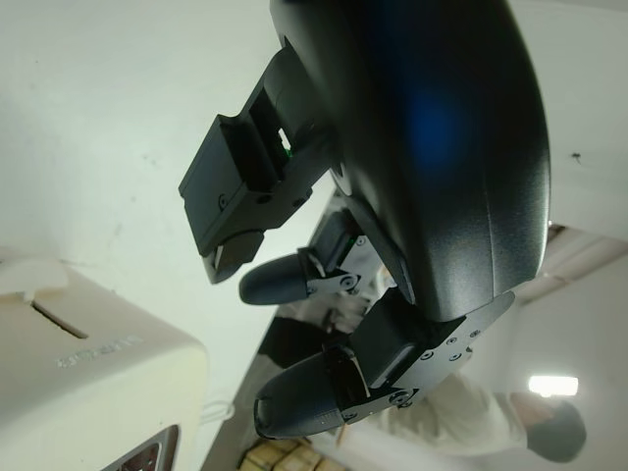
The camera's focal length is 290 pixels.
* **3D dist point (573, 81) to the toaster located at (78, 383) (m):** 2.9
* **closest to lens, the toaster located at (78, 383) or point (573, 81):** toaster located at (78, 383)
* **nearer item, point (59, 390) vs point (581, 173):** point (59, 390)
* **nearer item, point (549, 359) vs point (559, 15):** point (559, 15)
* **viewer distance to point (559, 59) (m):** 1.9
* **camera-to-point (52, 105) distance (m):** 0.2
